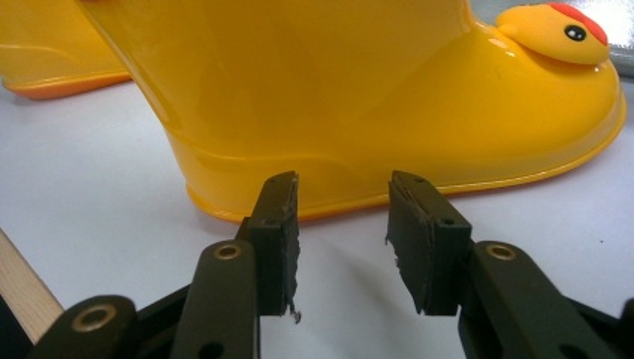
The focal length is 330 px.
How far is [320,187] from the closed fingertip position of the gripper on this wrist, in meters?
0.013

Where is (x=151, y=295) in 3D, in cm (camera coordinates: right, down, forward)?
(-6.8, 4.8, 13.4)

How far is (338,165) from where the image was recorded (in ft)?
0.376

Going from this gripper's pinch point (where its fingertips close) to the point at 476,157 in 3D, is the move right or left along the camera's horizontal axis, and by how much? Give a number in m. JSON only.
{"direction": "right", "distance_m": 0.057}

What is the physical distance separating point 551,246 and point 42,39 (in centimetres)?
32.8

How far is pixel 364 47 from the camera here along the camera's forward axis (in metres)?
0.106

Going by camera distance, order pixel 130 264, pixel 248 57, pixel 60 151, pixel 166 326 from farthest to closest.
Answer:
pixel 60 151 → pixel 130 264 → pixel 248 57 → pixel 166 326

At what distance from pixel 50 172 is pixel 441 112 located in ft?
0.742

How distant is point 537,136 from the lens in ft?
0.434

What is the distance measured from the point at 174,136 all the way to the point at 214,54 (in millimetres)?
49

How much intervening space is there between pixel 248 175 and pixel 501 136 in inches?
4.00

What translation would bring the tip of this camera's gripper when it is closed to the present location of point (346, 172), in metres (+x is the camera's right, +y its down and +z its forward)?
(0.002, -0.009, 0.006)

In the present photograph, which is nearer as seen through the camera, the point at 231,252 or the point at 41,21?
the point at 231,252

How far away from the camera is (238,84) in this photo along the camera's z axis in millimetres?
88

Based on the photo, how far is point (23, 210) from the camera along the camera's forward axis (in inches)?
7.11

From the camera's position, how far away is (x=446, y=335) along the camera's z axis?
112mm

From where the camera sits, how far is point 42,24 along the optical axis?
223mm

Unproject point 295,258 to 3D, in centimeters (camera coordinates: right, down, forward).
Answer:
(-0.6, 2.1, 8.7)

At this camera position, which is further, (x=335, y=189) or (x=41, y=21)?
(x=41, y=21)

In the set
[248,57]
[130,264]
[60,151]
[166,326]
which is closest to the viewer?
[166,326]

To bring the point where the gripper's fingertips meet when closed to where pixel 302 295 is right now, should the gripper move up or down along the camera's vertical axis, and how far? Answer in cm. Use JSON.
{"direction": "down", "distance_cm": 3.9}

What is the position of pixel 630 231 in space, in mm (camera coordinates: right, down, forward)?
(124, 20, 127)

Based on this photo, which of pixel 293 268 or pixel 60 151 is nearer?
pixel 293 268

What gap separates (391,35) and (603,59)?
100mm

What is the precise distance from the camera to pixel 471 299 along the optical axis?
68mm

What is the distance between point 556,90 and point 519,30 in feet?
0.097

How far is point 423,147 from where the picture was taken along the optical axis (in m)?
0.114
